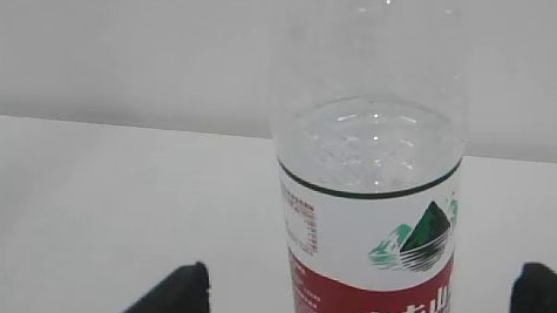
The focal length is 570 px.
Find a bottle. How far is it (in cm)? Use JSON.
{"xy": [378, 206], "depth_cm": 17.3}
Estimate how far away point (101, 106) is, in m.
0.48
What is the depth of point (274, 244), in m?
0.34
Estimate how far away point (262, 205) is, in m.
0.38
